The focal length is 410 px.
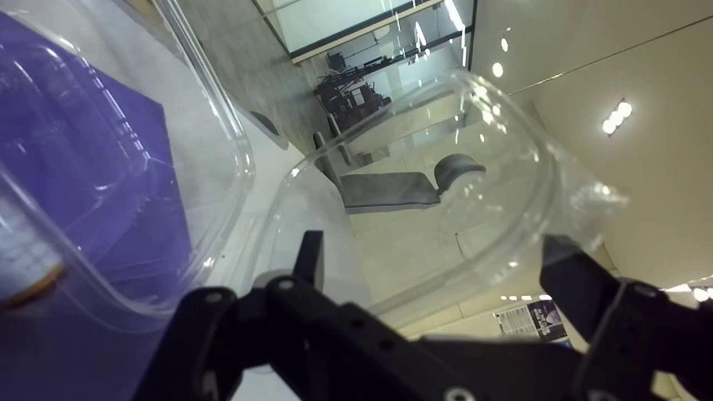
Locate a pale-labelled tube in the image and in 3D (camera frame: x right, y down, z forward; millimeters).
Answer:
(27, 257), at (-114, 19, 140)

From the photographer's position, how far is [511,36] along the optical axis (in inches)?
188.16

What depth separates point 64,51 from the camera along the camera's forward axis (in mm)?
230

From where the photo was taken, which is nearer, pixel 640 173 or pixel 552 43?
pixel 640 173

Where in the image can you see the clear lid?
[401, 194]

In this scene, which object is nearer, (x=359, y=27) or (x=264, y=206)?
(x=264, y=206)

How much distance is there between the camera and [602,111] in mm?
3664

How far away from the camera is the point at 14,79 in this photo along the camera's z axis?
0.626 ft

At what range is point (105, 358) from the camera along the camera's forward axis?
0.19m

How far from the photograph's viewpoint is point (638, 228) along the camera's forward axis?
12.235 ft

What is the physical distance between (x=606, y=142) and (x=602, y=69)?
0.68 meters

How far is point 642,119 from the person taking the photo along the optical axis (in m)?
3.22

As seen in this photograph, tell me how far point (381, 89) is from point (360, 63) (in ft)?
1.69

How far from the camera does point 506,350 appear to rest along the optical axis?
0.306ft

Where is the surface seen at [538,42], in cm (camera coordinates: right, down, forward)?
(187.3, -166.8, 426.7)

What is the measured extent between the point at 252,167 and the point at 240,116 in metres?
0.07

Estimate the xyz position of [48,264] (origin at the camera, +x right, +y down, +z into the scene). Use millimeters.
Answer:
(-110, 22, 145)

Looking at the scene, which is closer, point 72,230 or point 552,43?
point 72,230

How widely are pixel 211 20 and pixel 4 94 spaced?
3221 millimetres
